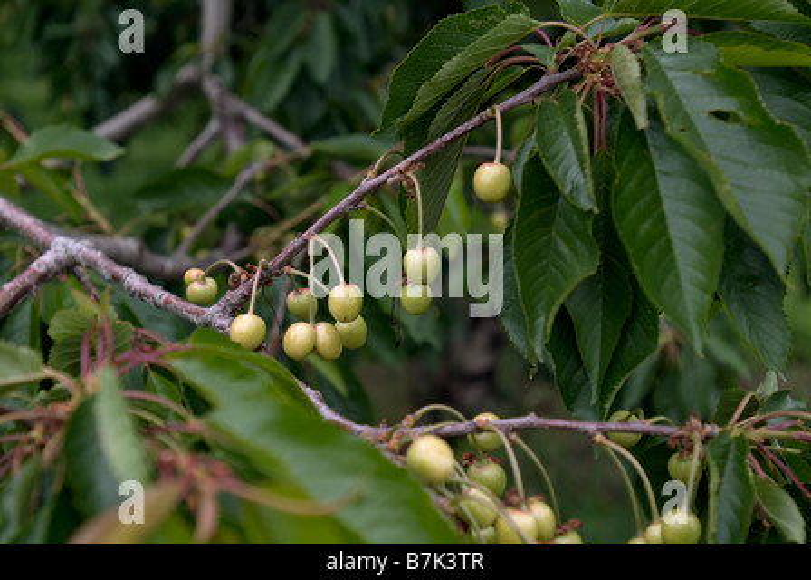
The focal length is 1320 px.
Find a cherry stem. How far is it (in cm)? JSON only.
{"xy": [629, 488], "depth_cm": 46.3}
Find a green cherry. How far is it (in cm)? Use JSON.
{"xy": [429, 459], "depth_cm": 42.5}
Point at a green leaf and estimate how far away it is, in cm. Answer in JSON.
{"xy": [310, 454], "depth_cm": 38.0}
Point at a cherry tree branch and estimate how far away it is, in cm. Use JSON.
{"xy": [500, 425], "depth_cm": 46.3}
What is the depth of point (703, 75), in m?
0.45
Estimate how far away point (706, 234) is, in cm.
43.5
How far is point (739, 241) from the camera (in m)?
0.48
